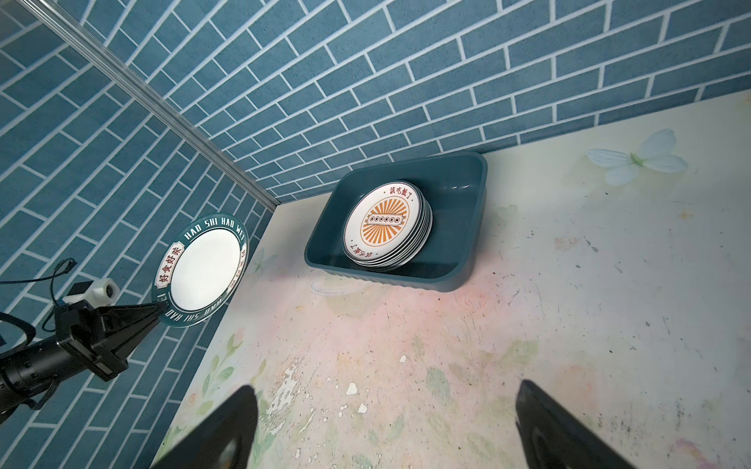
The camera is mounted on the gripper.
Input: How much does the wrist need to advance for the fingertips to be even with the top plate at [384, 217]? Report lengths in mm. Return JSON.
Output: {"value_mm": 430}
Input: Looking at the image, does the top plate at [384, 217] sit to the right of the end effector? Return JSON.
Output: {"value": true}
